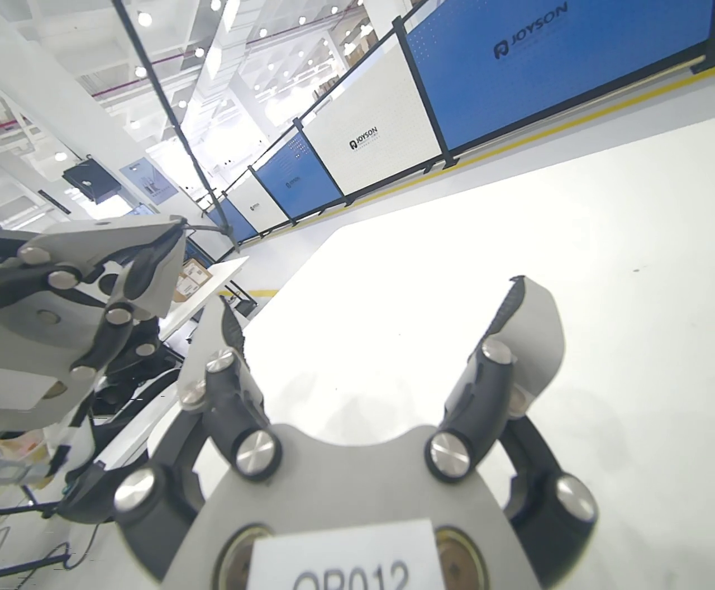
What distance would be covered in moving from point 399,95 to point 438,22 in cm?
51.1

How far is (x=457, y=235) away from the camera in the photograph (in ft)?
1.17

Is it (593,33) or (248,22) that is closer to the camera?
(593,33)

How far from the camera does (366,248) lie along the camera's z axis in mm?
488

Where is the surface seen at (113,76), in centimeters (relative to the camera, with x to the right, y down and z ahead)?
(-482.6, -403.7, 481.1)

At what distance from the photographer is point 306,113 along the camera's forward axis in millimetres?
2719

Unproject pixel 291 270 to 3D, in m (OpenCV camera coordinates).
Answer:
(-0.741, -0.142, 2.739)

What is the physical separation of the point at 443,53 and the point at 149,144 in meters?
6.43

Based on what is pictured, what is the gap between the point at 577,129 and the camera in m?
1.60

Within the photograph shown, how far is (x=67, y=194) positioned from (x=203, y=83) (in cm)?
340.6

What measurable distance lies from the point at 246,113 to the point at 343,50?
104.77 inches

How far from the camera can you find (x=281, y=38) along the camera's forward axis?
5.29 meters

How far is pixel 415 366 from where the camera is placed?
24.0 centimetres

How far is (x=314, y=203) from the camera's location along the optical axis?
3.63m

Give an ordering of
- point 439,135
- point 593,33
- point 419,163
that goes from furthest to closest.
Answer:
point 419,163, point 439,135, point 593,33

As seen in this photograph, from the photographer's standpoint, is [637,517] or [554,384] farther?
[554,384]

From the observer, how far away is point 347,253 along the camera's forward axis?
0.53 meters
